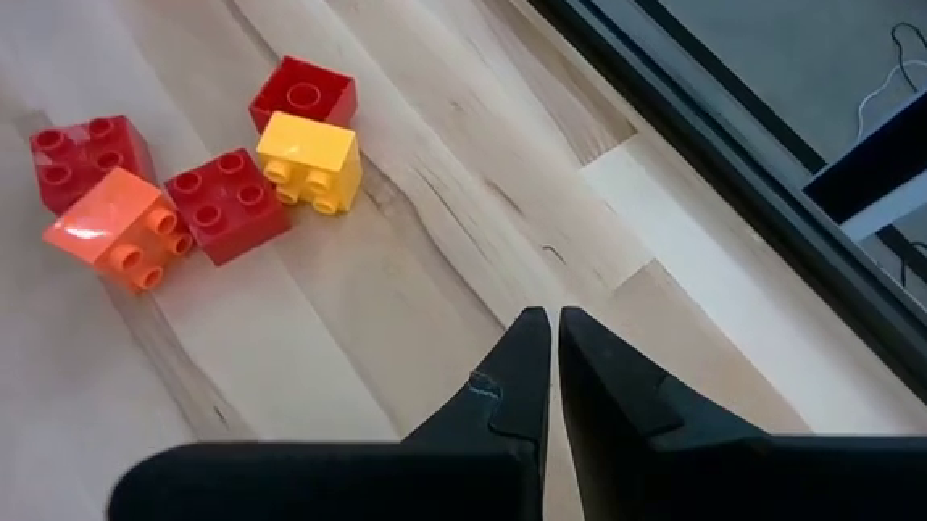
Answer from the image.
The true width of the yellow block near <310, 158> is 40 mm.
